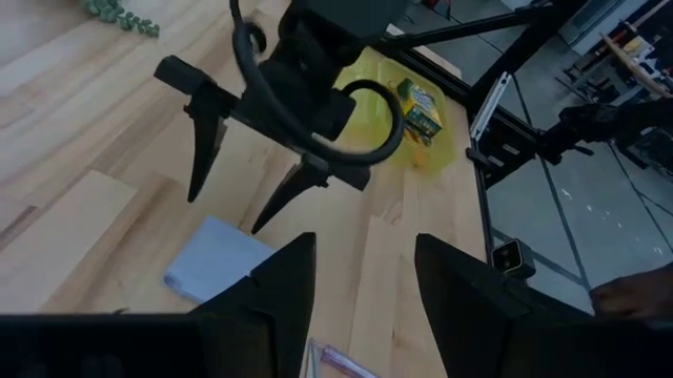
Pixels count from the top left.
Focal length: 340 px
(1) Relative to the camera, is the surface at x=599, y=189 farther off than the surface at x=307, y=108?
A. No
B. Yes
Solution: B
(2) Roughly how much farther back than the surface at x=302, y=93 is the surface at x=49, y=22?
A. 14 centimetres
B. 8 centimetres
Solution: A
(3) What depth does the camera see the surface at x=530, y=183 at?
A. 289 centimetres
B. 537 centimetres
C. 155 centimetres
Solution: A
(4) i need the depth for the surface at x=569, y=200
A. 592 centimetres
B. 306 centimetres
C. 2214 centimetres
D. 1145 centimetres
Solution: B
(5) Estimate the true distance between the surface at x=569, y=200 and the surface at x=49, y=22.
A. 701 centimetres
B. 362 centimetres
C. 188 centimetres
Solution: B
